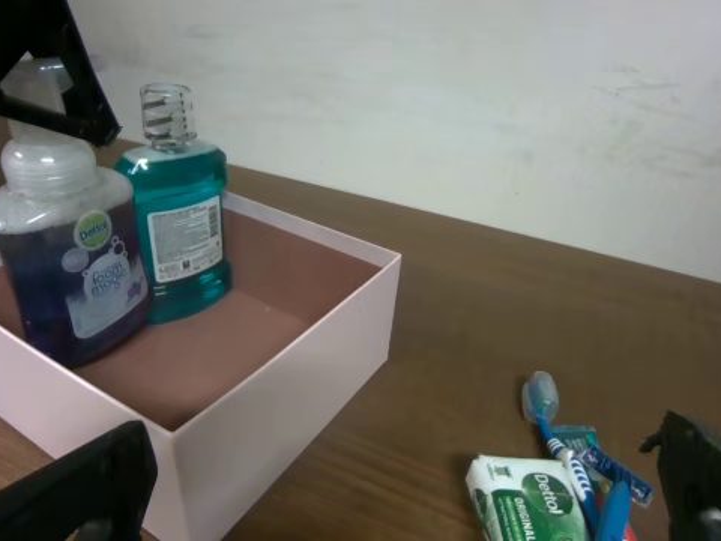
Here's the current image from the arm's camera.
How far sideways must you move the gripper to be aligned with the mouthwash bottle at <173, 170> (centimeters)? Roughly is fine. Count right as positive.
-15

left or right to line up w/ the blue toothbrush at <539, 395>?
right

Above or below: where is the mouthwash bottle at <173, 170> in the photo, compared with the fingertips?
Above

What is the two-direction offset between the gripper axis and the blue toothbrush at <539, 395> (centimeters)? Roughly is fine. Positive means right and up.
10, -14

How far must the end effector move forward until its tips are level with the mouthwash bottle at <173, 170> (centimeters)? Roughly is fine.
25

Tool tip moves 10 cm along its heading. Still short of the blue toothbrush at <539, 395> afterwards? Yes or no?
Yes

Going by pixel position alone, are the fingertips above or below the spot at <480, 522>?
Above

